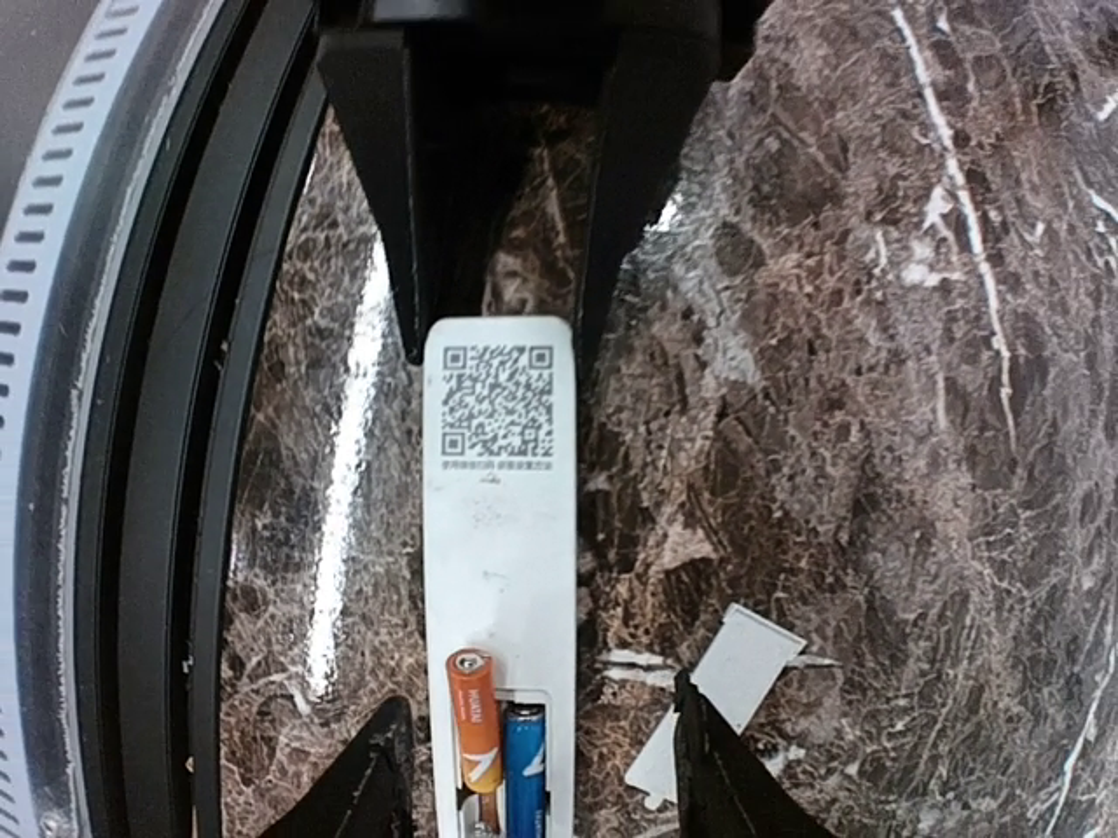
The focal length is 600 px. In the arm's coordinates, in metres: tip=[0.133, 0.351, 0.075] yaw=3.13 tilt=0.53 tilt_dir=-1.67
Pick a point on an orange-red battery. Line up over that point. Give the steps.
Orange-red battery: pixel (467, 667)
Going straight down, the gripper lands at: (536, 657)
Gap right in the picture: about -0.016 m
Gap up in the picture: about 0.001 m
Picture right, in the arm's axes = (cos(yaw), sin(yaw)) = (cos(3.13), sin(3.13)) = (-1.000, 0.012)
Picture up, in the arm's axes = (-sin(yaw), cos(yaw)) = (-0.012, -1.000)
Move = gap right * picture right + gap up * picture up = -0.016 * (-1.000, 0.012) + 0.001 * (-0.012, -1.000) = (0.016, -0.001) m
New position = tip + move = (0.133, 0.351) + (0.016, -0.001) = (0.149, 0.350) m
Distance to move = sqrt(0.016^2 + (-0.001)^2) = 0.016 m
Already lined up (within 0.02 m)? 0.016 < 0.02, so yes
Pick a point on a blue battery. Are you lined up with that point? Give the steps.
Blue battery: pixel (526, 725)
Going straight down, the gripper lands at: (536, 657)
Gap right in the picture: about -0.003 m
Gap up in the picture: about -0.017 m
Picture right, in the arm's axes = (cos(yaw), sin(yaw)) = (cos(3.13), sin(3.13)) = (-1.000, 0.012)
Picture up, in the arm's axes = (-sin(yaw), cos(yaw)) = (-0.012, -1.000)
Move = gap right * picture right + gap up * picture up = -0.003 * (-1.000, 0.012) + (-0.017) * (-0.012, -1.000) = (0.003, 0.017) m
New position = tip + move = (0.133, 0.351) + (0.003, 0.017) = (0.136, 0.368) m
Distance to move = sqrt(0.003^2 + 0.017^2) = 0.017 m
Lined up (within 0.02 m)? 0.017 < 0.02, so yes
